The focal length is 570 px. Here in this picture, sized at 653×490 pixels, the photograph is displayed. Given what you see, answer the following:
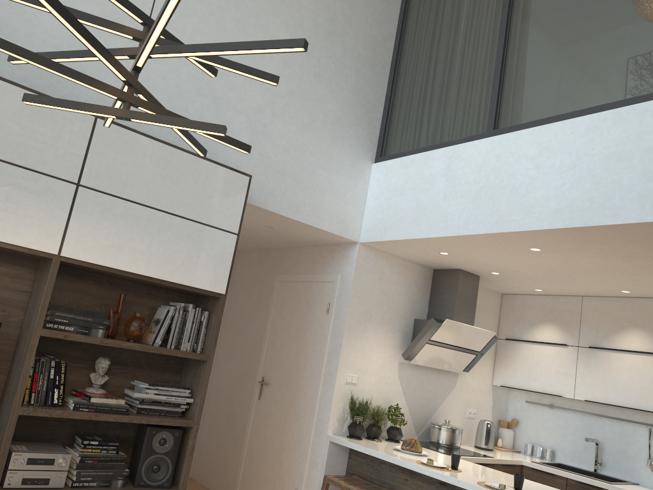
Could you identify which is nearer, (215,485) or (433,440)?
(433,440)

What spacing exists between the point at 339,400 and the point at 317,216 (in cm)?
147

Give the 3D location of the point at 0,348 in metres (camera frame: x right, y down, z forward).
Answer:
(-1.75, 0.55, 3.04)

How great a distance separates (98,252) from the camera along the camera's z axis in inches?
120

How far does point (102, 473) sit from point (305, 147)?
2626 millimetres

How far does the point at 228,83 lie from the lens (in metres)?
4.01

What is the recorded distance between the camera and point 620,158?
317 centimetres

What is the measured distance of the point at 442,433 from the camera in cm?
492

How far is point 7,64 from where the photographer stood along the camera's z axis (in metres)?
3.13

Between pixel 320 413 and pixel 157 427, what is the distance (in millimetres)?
1575

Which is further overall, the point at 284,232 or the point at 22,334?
the point at 284,232

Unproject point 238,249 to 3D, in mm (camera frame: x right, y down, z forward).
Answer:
(-949, 45, 6118)

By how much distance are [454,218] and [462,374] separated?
6.94ft

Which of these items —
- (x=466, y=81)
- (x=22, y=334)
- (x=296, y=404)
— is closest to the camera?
(x=22, y=334)

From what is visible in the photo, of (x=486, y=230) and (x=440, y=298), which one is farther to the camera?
(x=440, y=298)

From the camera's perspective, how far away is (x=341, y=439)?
428 centimetres

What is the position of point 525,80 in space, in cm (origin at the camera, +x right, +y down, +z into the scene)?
(137, -113, 388)

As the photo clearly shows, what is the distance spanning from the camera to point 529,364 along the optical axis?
5517 millimetres

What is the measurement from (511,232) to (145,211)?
2.25 metres

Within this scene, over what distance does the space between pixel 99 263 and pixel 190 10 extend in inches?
74.5

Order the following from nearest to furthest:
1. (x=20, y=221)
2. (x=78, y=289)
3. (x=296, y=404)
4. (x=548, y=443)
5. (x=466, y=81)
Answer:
(x=20, y=221)
(x=78, y=289)
(x=466, y=81)
(x=296, y=404)
(x=548, y=443)

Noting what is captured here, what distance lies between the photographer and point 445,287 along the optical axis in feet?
16.8

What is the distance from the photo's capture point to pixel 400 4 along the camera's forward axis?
17.0ft
